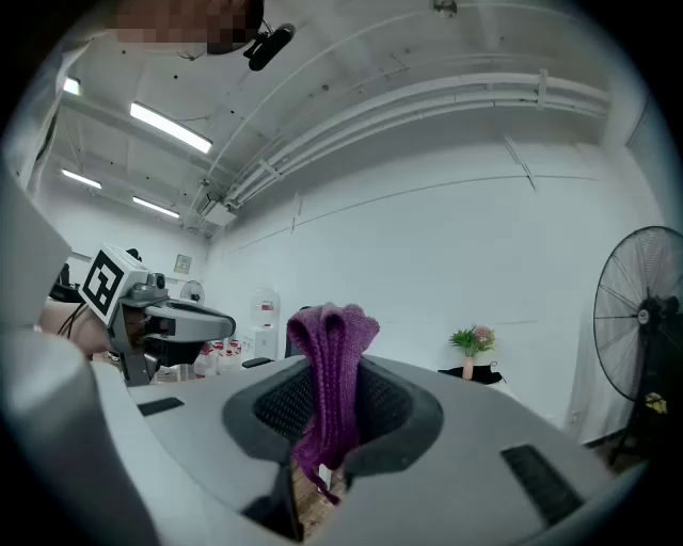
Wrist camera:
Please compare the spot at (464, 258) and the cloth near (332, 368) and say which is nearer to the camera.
the cloth near (332, 368)
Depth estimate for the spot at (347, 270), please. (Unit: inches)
56.9 in
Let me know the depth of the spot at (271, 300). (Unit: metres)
1.765 m
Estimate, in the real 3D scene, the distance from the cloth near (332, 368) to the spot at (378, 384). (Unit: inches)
1.1 in
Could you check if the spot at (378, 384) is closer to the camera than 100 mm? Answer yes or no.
yes
